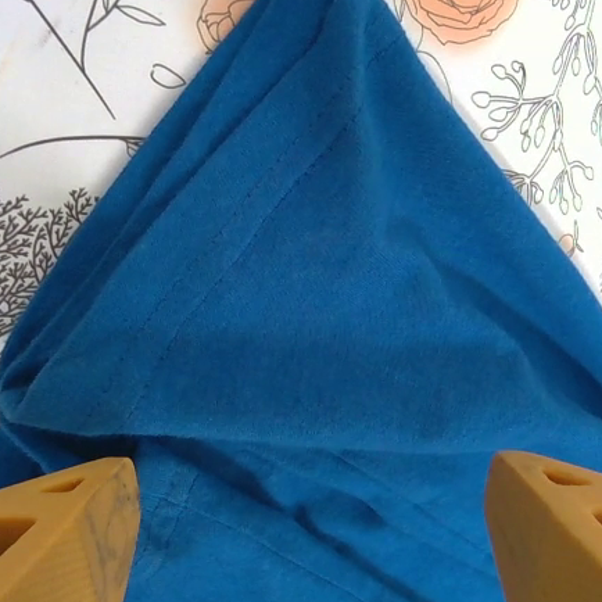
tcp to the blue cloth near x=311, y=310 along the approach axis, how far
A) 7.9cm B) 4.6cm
B

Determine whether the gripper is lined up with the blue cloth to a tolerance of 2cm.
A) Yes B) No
A

